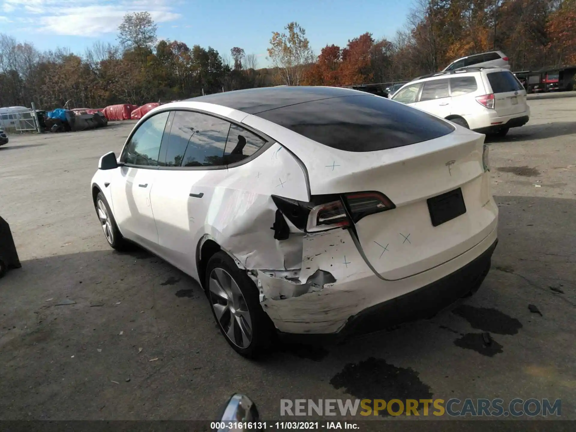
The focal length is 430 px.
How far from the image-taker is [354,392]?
8.21 feet

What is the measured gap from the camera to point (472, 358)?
8.82ft

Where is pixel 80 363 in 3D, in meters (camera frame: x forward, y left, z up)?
(3.07, 1.49, -1.06)

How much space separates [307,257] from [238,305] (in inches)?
29.0

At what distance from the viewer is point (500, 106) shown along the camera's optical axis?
393 inches

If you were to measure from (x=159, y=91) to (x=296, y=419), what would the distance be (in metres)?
63.7

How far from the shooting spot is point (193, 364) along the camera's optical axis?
2914mm

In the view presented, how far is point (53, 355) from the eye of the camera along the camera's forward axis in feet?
10.5

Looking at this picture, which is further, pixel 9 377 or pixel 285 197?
pixel 9 377

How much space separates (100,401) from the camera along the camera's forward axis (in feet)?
8.71

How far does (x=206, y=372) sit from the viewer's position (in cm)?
282

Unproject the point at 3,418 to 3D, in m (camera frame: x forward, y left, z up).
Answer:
(2.59, 1.73, -1.23)

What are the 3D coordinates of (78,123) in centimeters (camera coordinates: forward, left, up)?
(3353, 1652, 729)

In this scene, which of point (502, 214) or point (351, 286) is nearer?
point (351, 286)

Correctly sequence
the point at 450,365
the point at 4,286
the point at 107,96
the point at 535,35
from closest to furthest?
1. the point at 450,365
2. the point at 4,286
3. the point at 535,35
4. the point at 107,96

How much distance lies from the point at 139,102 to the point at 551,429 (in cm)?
6298

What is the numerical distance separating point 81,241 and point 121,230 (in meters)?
1.39

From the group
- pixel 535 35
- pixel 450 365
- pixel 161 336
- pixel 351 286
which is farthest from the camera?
pixel 535 35

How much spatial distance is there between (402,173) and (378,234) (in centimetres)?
38

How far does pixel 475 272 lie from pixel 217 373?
1792mm

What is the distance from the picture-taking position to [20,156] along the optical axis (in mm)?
18266

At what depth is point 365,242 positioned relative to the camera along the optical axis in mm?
2254

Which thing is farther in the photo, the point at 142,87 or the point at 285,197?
the point at 142,87
